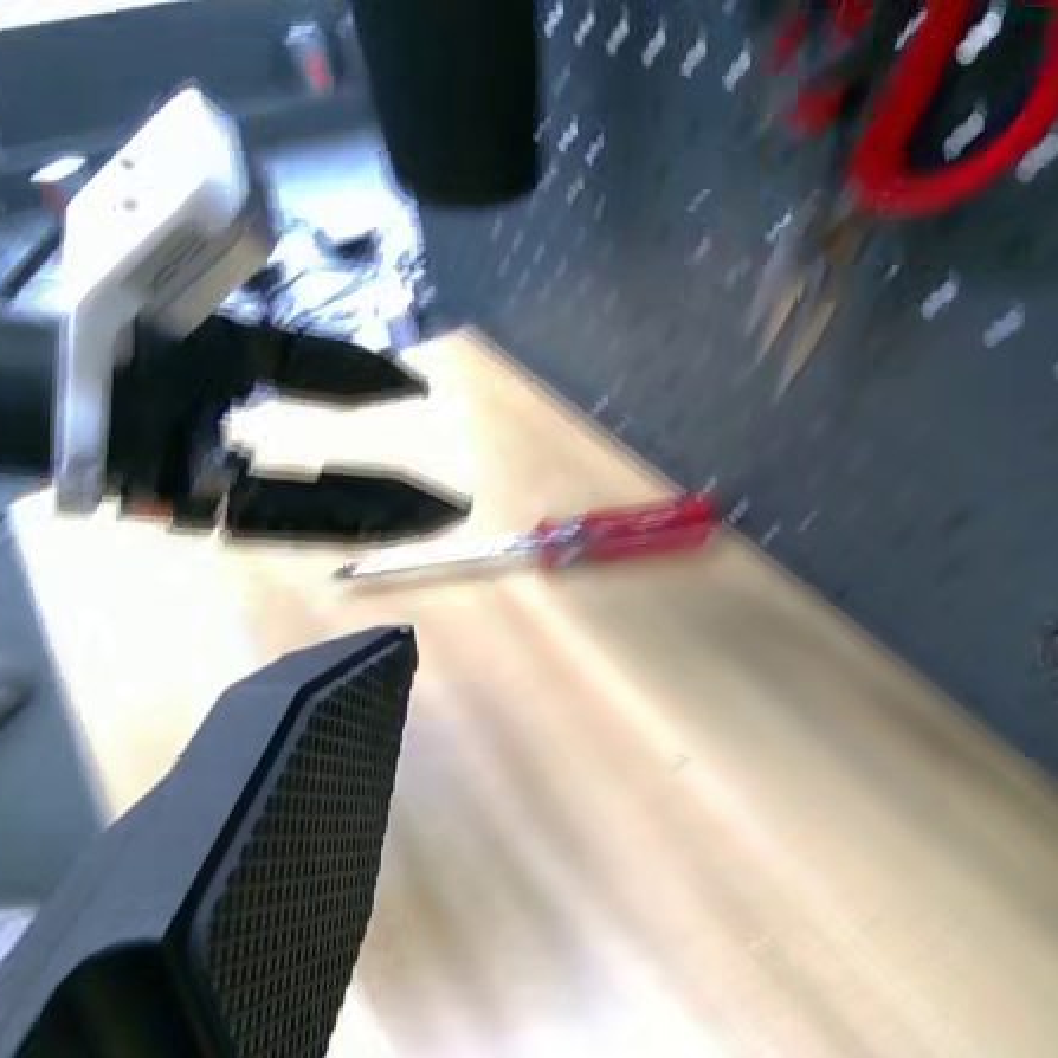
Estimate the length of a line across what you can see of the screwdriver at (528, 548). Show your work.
True span: about 18.2 cm
Edge pixels: (345, 578), (719, 518)
Apparent span = sqrt((719 - 345)^2 + (578 - 518)^2) = 379 px
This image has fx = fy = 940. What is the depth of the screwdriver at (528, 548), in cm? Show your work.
Depth = focal length * true span / apparent span = 940 * 18.2 / 379 = 45.1 cm
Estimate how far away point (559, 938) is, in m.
0.311
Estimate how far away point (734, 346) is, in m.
0.362
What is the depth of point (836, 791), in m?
0.343
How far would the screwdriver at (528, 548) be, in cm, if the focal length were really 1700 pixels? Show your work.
Depth = focal length * true span / apparent span = 1700 * 18.2 / 379 = 81.6 cm
